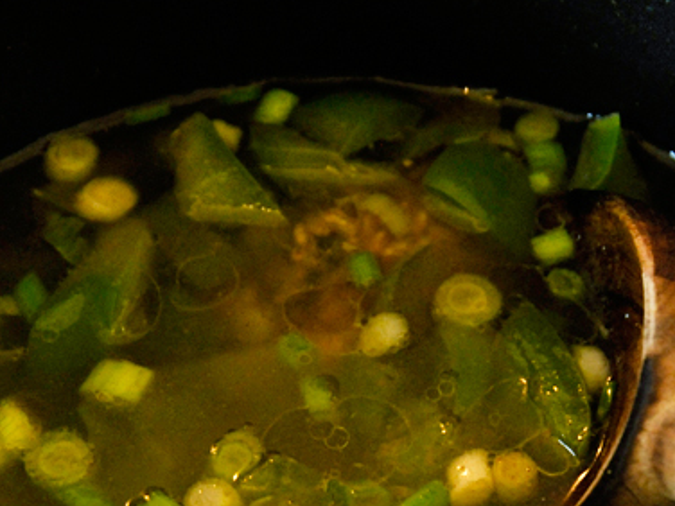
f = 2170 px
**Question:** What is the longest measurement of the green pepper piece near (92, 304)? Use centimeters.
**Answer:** around 3.0 cm

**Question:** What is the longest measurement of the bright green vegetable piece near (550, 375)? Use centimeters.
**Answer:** around 2.5 cm

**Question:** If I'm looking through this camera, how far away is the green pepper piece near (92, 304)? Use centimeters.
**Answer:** around 35.1 cm

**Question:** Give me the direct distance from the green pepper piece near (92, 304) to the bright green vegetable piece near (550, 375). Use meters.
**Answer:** around 0.075 m

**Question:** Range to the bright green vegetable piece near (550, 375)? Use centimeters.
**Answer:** around 34.3 cm

